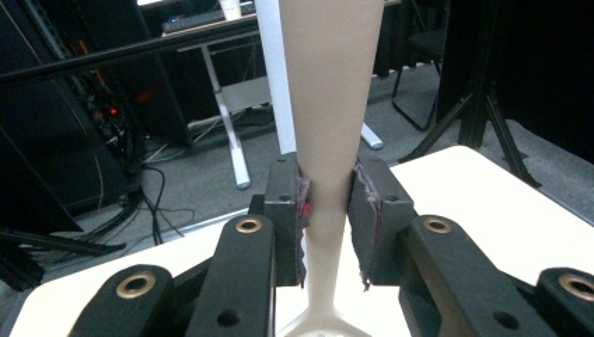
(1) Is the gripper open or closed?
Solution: Partly open, around an object
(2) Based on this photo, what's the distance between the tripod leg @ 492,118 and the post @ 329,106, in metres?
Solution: That's roughly 1.61 m.
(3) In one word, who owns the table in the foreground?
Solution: Unknown
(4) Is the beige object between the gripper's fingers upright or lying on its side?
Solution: The beige object is upright.
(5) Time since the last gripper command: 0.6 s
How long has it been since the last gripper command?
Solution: It has been 0.6 s since the last gripper command.
